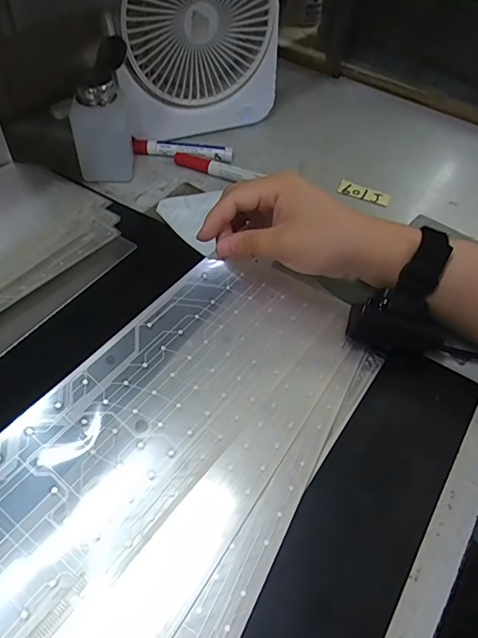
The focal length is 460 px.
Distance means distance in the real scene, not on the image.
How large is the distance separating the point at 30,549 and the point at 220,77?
0.50 metres

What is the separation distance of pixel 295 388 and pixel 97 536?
0.17 m

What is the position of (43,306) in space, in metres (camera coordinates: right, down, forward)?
(-0.169, -0.011, 0.401)

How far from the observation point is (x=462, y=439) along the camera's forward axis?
340mm

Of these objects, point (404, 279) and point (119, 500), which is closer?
point (119, 500)

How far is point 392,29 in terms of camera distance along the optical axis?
662 mm

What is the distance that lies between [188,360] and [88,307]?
0.29 meters

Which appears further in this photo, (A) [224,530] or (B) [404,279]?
(B) [404,279]

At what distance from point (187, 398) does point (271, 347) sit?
81 mm

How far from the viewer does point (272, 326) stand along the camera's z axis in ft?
1.25

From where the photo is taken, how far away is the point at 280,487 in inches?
12.00

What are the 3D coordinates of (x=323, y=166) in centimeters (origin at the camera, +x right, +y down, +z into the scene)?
(9.7, -17.5, 53.7)

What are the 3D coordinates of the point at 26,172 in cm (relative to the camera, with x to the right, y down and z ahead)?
(-21.6, -14.8, 47.1)

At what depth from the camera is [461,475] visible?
0.32 meters

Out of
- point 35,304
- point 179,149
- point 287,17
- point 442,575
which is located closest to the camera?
point 442,575

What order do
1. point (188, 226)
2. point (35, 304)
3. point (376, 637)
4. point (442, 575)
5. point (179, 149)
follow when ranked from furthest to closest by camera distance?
1. point (179, 149)
2. point (188, 226)
3. point (35, 304)
4. point (442, 575)
5. point (376, 637)

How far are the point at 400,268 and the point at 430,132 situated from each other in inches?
14.52

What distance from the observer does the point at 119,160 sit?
50.6cm

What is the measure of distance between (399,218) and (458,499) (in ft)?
1.01

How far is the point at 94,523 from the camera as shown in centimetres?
28.1

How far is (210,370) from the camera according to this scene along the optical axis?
0.35 metres

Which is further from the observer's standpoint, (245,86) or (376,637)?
(245,86)

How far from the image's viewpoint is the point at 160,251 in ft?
1.90
